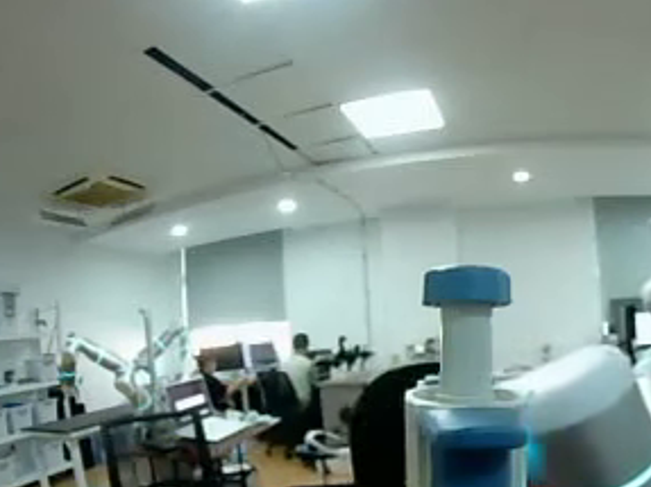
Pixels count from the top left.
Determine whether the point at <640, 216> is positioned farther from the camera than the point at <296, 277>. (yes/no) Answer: no
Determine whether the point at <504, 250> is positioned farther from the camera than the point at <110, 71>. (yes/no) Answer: yes
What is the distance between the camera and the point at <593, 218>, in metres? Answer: 4.80 m
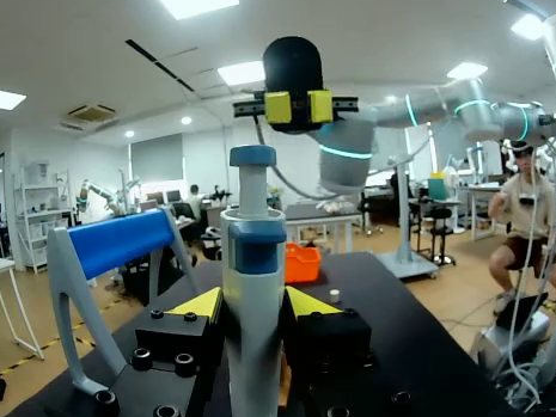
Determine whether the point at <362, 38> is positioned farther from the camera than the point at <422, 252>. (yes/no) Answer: no
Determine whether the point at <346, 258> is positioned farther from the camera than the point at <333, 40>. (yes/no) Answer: no
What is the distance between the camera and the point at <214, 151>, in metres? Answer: 5.61 m
